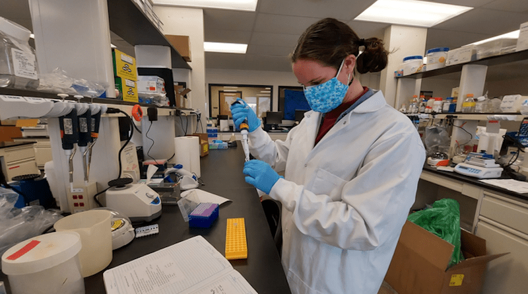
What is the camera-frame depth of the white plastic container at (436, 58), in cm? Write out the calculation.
Opposite edges: (437, 47), (437, 68)
Physical size across the line of sight ~ 22.8 cm
Apparent size = 68 - 47 = 21 px
Focal length ~ 210 px
Depth = focal length * physical size / apparent size = 210 * 22.8 / 21 = 228.0 cm
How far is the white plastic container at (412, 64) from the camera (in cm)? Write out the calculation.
Opposite edges: (401, 65), (422, 65)
Physical size across the line of sight ~ 26.6 cm
Apparent size = 422 - 401 = 21 px
Depth = focal length * physical size / apparent size = 210 * 26.6 / 21 = 266.0 cm
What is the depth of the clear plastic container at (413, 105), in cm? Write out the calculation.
Opposite edges: (414, 95), (412, 113)
Physical size across the line of sight ~ 22.7 cm
Apparent size = sqrt((414 - 412)**2 + (113 - 95)**2) = 18 px
Depth = focal length * physical size / apparent size = 210 * 22.7 / 18 = 264.8 cm
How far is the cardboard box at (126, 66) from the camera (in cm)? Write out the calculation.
Opposite edges: (114, 49), (136, 80)
Physical size across the line of sight ~ 20.5 cm
Apparent size = sqrt((136 - 114)**2 + (80 - 49)**2) = 38 px
Depth = focal length * physical size / apparent size = 210 * 20.5 / 38 = 113.3 cm
